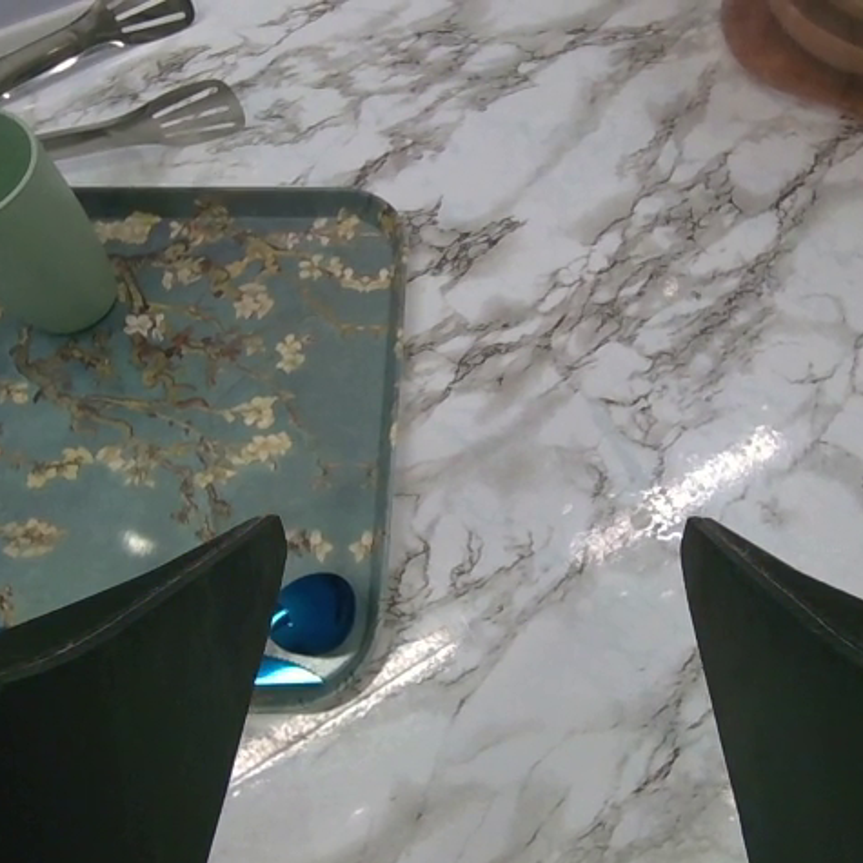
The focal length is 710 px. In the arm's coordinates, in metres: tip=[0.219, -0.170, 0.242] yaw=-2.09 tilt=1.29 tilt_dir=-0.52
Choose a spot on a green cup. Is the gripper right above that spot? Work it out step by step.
Green cup: pixel (8, 228)
Where the gripper would land: (498, 664)
Gap right in the picture ≈ -0.229 m
Gap up in the picture ≈ 0.183 m
Picture right, in the arm's axes = (cos(yaw), sin(yaw)) = (cos(-2.09), sin(-2.09)) = (-0.496, -0.868)
Picture up, in the arm's axes = (-sin(yaw), cos(yaw)) = (0.868, -0.496)
Move = gap right × picture right + gap up × picture up = -0.229 × (-0.496, -0.868) + 0.183 × (0.868, -0.496) = (0.272, 0.108) m
New position = tip + move = (0.219, -0.170) + (0.272, 0.108) = (0.491, -0.062) m
Distance to move = √(0.272² + 0.108²) = 0.293 m
Lined up (within 0.02 m)? 0.293 ≥ 0.02, so no
